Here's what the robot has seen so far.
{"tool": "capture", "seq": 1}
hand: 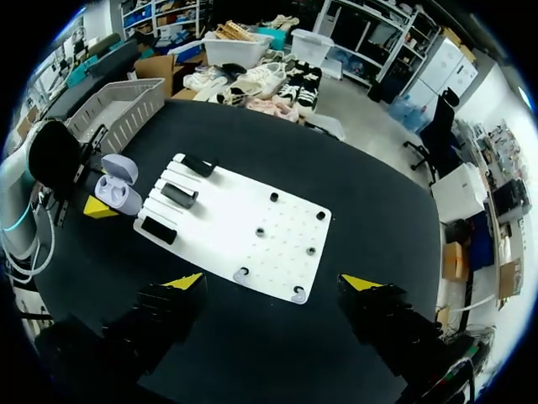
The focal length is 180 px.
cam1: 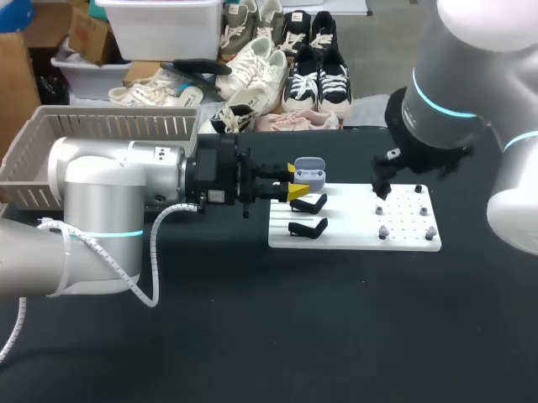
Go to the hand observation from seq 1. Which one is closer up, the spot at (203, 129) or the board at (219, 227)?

the board at (219, 227)

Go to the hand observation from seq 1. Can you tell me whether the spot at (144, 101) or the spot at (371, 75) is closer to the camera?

the spot at (144, 101)

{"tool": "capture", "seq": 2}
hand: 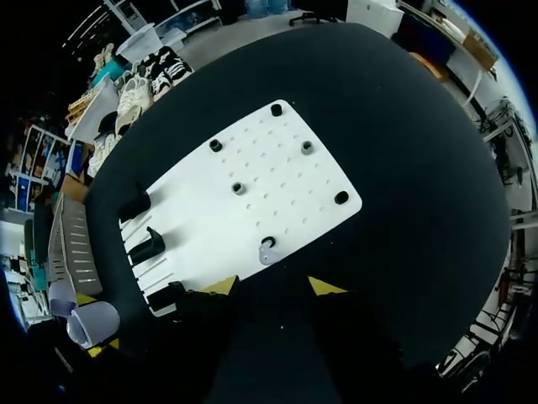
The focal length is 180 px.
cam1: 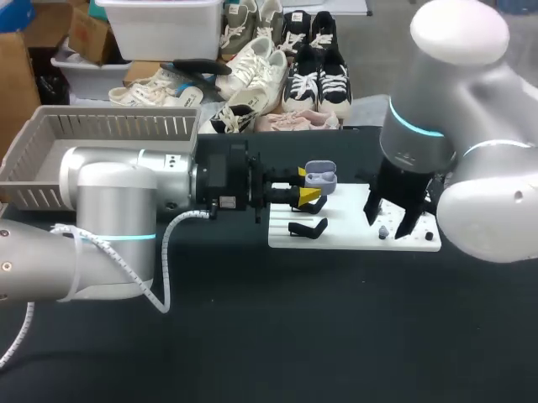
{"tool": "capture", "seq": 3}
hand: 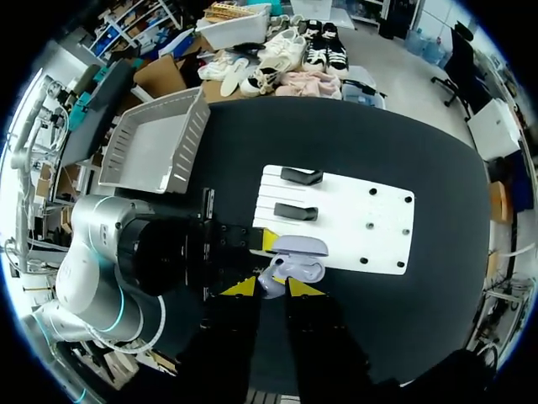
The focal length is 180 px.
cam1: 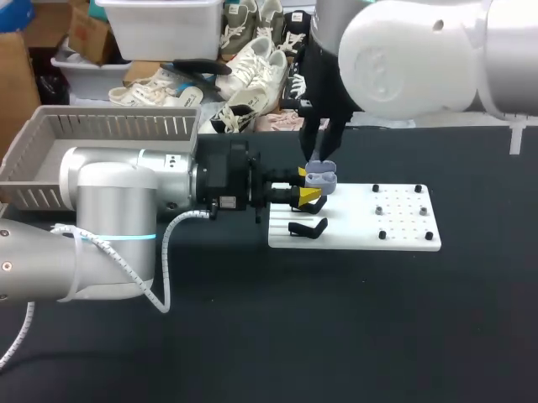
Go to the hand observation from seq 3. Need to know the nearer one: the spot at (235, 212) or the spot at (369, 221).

the spot at (369, 221)

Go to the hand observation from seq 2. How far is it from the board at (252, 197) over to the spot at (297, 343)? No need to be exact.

around 17 cm

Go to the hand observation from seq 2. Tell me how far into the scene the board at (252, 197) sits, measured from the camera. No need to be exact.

around 18 cm

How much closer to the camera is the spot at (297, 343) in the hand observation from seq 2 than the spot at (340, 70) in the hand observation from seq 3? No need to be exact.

38 cm

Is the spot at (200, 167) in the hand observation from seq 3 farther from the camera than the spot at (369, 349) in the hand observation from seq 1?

yes

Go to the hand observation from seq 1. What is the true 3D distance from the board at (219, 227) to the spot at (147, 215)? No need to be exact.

around 13 cm

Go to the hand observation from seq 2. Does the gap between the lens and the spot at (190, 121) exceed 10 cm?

yes

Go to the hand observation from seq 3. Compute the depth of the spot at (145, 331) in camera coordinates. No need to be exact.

around 33 cm

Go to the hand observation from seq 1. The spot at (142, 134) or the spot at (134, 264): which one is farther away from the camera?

the spot at (142, 134)

